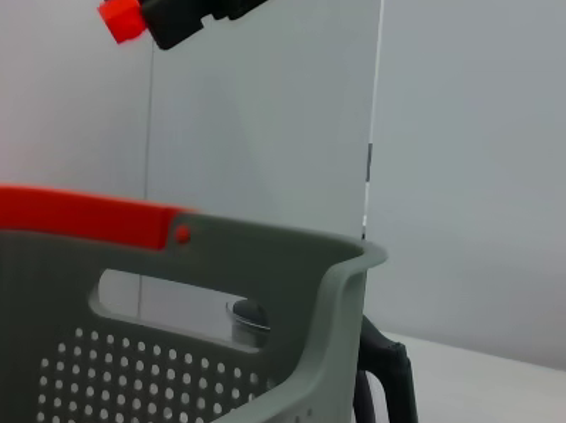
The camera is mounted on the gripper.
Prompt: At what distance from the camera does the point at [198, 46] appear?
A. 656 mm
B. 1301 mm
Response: A

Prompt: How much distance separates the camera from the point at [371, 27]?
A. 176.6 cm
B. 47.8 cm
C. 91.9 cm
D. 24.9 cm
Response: C

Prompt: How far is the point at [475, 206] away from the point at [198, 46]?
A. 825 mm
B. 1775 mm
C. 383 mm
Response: C

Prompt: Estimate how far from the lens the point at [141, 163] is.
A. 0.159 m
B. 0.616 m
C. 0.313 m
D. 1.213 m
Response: B

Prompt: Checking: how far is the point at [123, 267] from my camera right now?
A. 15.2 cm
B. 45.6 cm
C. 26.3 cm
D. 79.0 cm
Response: B

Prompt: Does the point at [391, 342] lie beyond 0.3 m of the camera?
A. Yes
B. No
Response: A

